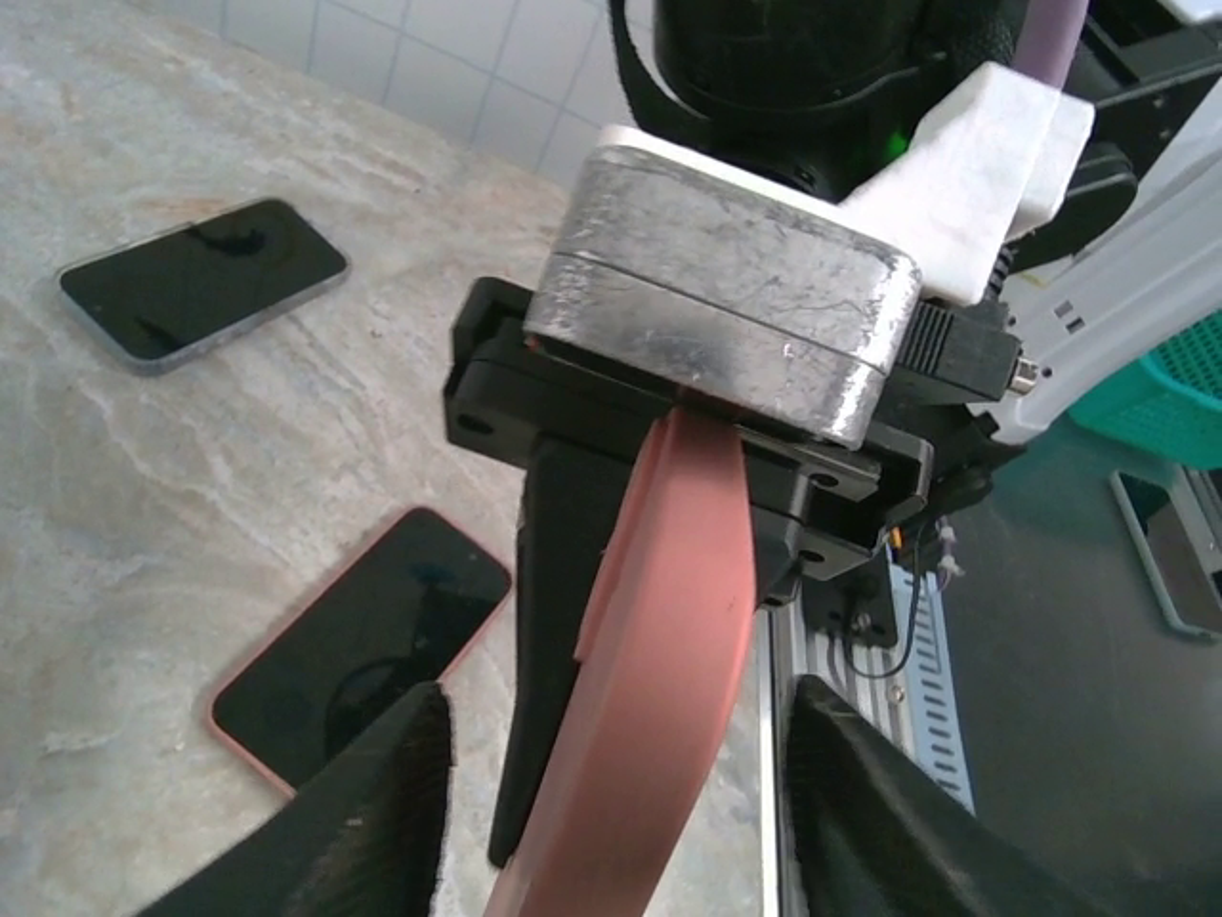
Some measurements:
which farther the dark phone or the pink phone case: The dark phone.
real length of the dark phone: 14.6 centimetres.
